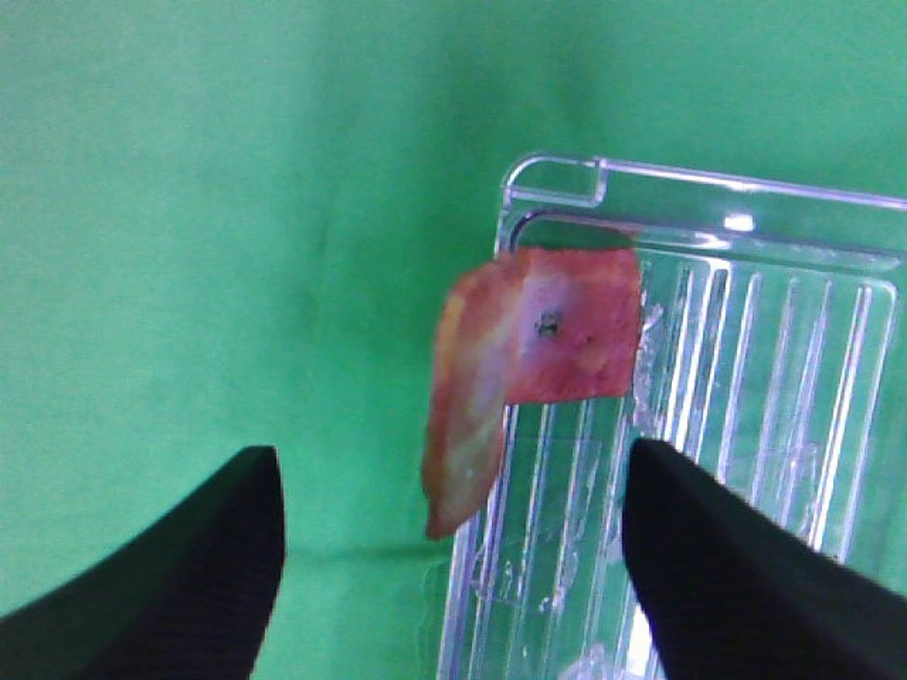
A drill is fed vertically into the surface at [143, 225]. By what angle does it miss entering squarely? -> 0°
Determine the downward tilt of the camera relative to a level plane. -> 79°
